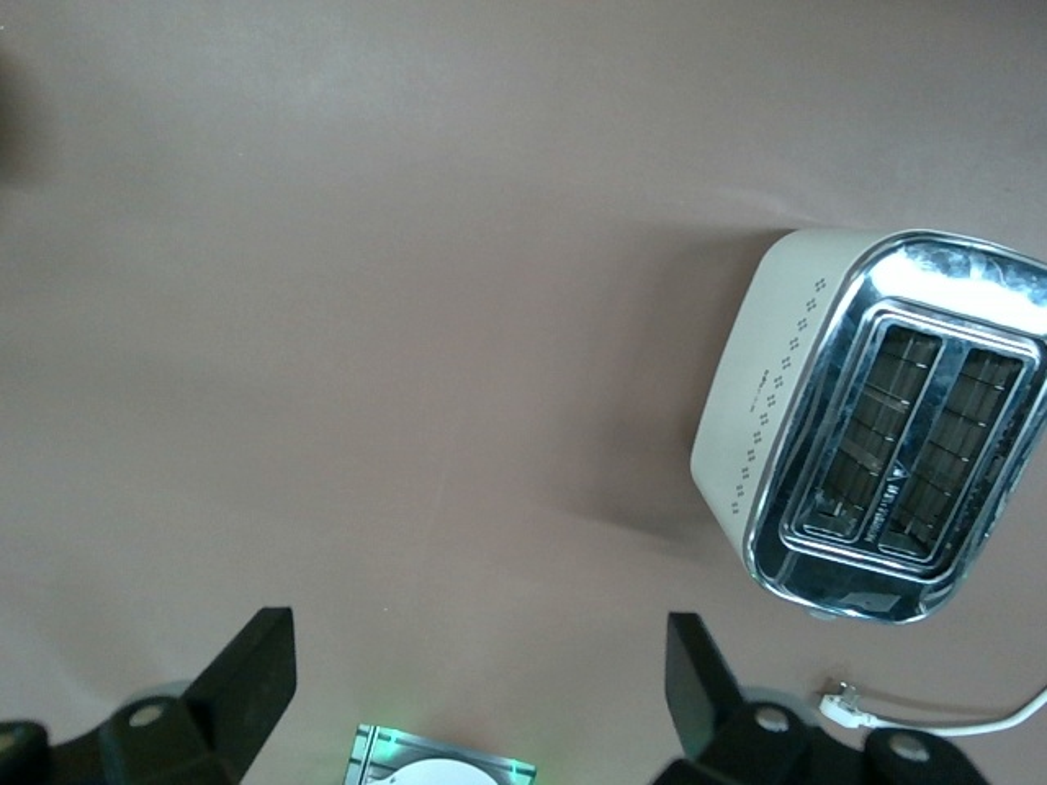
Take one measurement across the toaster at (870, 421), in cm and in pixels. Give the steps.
Actual span ~ 24.6 cm
Opposite edges: (800, 604), (943, 233)
Span in the image = sqrt((943 - 800)**2 + (604 - 233)**2) = 398 px
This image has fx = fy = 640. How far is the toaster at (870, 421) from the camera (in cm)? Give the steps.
Depth = focal length * actual span / span in the image = 640 * 24.6 / 398 = 39.6 cm
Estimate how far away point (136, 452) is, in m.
0.585
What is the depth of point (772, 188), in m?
0.518
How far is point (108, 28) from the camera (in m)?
0.495
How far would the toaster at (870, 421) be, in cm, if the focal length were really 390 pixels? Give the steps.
Depth = focal length * actual span / span in the image = 390 * 24.6 / 398 = 24.1 cm
